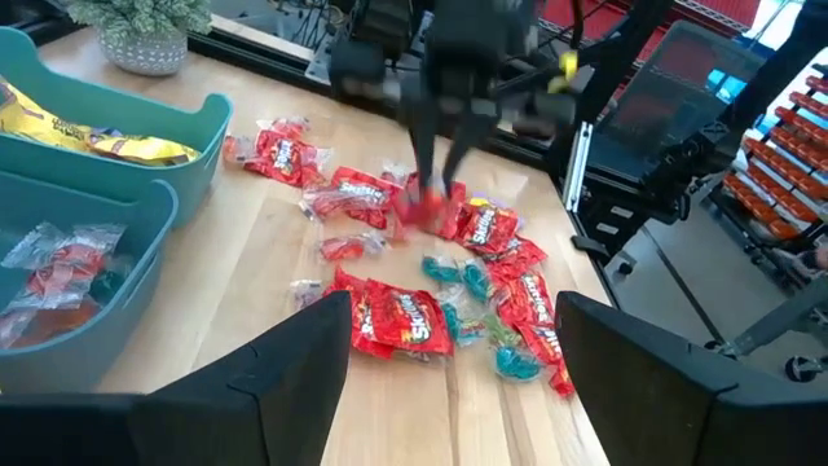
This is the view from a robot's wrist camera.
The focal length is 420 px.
**Question:** Quick check: is the dark teal bin at 65,364 on the right side of the gripper? Format: JSON
**Answer:** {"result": false}

**Question:** To reach the red candy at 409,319, which way would the dark teal bin at 65,364 need to slide across the image, right or left? Format: JSON
**Answer:** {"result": "right"}

**Question:** Does sliding the dark teal bin at 65,364 across to the red candy bring it closer to the camera or take it farther from the camera? Format: JSON
**Answer:** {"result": "farther"}

**Question:** Which vertical image direction gets the gripper out of the way of the red candy? Format: JSON
**Answer:** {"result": "up"}

**Question:** Gripper should close in on the dark teal bin at 65,364. Down or up in the image? Format: JSON
**Answer:** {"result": "down"}

